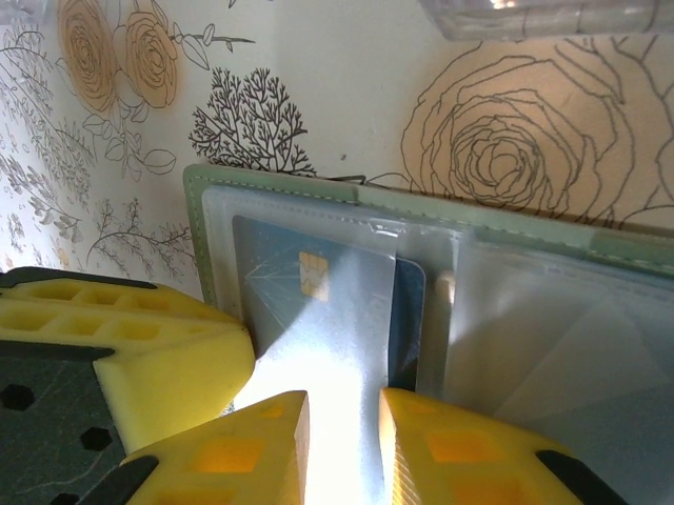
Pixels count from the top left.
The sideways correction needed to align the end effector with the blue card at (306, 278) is 0.9 cm left.
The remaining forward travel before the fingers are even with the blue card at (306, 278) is 1.7 cm.
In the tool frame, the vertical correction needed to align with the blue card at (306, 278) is 2.5 cm up.
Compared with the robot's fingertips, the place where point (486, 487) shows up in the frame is lower.
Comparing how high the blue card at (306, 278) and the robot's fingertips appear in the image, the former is higher.
